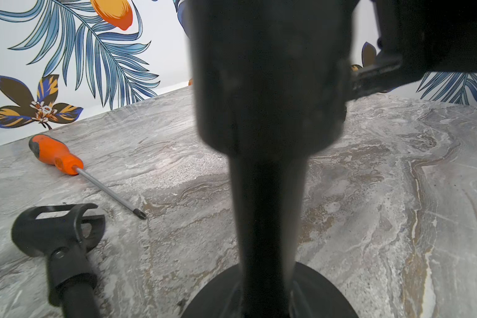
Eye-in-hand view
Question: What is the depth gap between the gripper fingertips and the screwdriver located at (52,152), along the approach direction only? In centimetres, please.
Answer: ~18.9 centimetres.

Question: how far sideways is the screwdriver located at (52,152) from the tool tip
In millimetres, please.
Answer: Left by 277 millimetres.

